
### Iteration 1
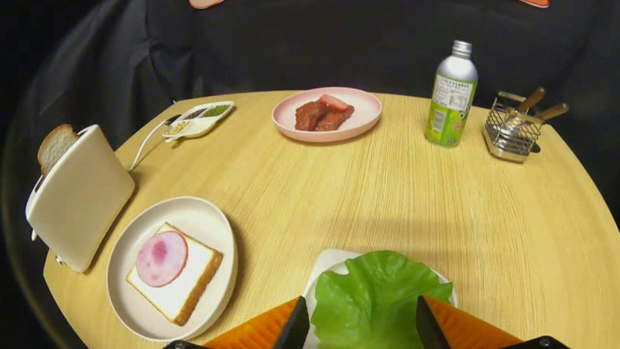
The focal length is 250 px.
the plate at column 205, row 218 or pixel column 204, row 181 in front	plate at column 205, row 218
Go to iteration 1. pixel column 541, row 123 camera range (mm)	241

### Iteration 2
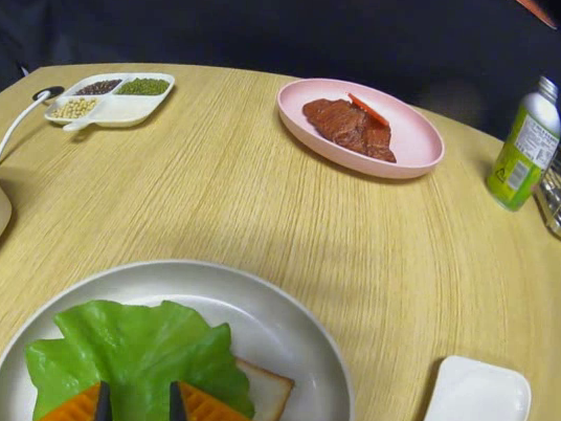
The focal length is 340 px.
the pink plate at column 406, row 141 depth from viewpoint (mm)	408
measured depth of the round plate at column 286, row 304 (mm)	191

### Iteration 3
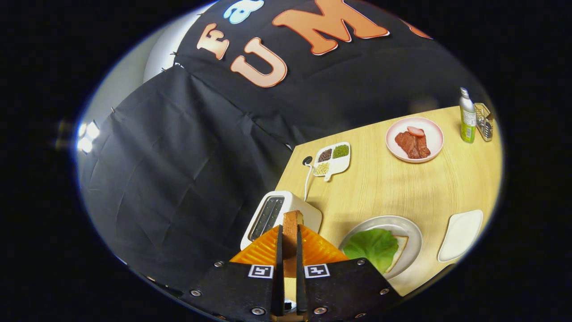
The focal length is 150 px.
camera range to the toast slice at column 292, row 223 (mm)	147
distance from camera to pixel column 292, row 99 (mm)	733
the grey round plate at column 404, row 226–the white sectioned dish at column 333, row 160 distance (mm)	375
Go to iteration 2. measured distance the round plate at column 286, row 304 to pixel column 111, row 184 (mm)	210

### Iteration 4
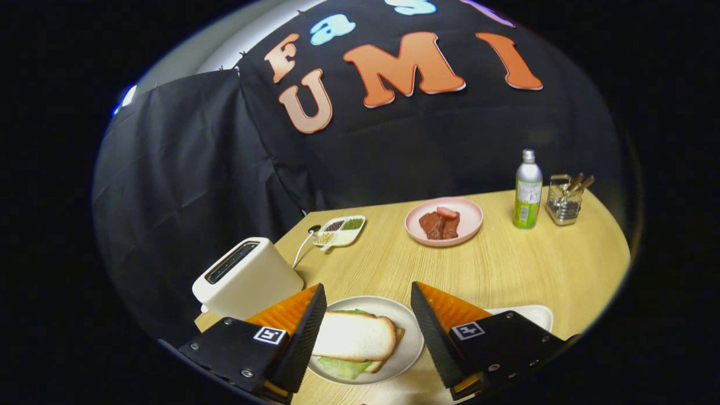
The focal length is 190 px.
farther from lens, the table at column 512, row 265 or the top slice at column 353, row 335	table
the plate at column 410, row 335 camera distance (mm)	201
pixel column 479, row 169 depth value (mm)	551
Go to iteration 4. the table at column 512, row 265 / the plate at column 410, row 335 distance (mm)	236
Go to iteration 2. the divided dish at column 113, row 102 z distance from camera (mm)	394
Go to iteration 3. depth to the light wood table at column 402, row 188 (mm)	296
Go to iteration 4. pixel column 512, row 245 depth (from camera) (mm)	294
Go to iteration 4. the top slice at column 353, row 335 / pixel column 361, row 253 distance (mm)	271
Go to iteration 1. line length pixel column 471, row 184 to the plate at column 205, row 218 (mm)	352
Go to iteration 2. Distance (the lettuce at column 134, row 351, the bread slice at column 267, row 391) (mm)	75
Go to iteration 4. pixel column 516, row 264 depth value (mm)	250
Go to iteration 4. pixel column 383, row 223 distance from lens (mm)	581
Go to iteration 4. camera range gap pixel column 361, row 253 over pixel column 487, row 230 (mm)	99
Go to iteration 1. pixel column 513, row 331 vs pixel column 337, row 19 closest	pixel column 513, row 331
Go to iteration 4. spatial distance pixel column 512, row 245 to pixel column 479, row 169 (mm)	359
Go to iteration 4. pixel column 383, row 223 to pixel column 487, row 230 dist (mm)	310
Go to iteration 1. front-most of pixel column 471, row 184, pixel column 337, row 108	pixel column 471, row 184
